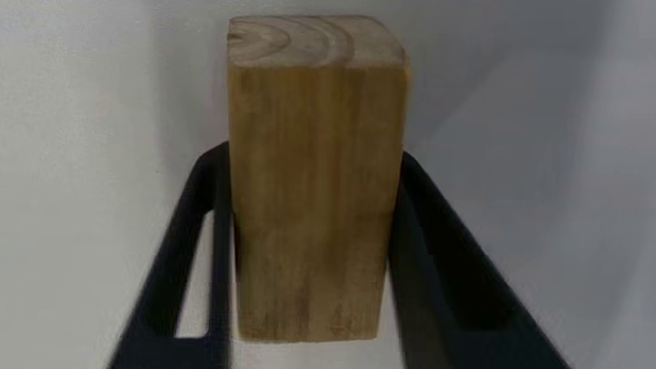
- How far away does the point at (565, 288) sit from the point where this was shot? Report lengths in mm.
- 146mm
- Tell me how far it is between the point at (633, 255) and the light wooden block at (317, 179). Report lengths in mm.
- 89mm
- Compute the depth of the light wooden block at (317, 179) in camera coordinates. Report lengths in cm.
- 9.3cm
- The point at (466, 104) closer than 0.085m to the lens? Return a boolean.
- false
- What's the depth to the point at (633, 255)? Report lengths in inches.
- 5.5in
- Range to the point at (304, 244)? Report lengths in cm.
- 9.8cm
